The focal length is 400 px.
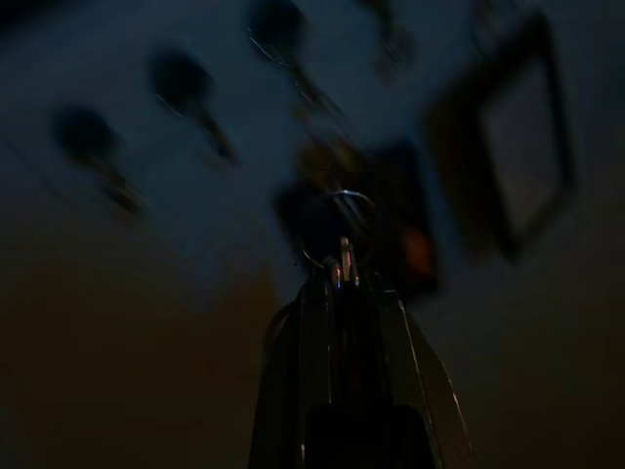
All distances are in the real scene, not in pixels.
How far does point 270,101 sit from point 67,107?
2.74 inches

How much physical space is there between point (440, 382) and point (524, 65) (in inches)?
6.05

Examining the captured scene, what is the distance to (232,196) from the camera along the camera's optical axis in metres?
0.160

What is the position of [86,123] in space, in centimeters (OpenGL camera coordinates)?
(-8.0, 3.8, -13.8)

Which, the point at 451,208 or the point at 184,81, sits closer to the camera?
the point at 184,81

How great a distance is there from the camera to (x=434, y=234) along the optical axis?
0.189 metres

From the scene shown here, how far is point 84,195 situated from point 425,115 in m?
0.138

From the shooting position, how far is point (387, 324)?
8.1cm

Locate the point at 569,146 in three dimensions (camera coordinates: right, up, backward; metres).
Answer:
(0.124, 0.042, -0.193)

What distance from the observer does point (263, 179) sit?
0.160 meters

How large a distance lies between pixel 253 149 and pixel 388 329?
9.9 cm

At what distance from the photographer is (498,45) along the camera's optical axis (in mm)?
162

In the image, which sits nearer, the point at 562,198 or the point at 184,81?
the point at 184,81

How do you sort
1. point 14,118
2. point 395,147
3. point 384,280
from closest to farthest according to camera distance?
point 384,280 < point 14,118 < point 395,147

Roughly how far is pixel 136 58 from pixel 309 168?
0.072 m

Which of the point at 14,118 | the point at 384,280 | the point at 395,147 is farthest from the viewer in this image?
the point at 395,147

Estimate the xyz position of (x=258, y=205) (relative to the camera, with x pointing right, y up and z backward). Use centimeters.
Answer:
(-2.4, 1.1, -16.3)

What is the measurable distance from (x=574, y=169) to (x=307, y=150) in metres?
0.141

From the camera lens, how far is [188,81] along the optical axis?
13.9 cm

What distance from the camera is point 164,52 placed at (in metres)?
0.134

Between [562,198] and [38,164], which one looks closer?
[38,164]

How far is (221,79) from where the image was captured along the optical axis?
141mm

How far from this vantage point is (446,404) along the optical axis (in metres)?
0.067
